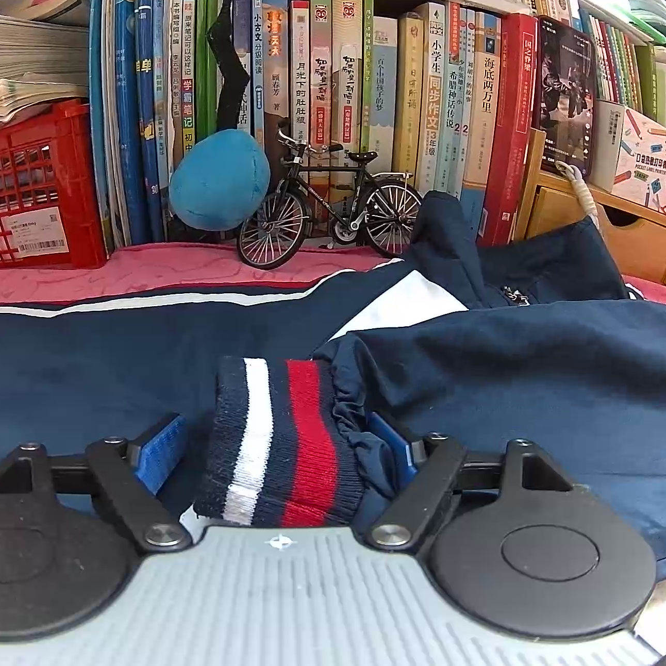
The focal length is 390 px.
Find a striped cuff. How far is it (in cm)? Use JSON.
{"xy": [253, 476], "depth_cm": 11.6}
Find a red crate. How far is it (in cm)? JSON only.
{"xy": [13, 171], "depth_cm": 24.3}
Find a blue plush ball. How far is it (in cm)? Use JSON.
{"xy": [219, 183], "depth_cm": 24.4}
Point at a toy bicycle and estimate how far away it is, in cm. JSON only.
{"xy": [385, 206], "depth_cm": 29.3}
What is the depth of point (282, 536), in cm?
6.1
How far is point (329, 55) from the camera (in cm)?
24.6
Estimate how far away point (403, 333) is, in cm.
16.7
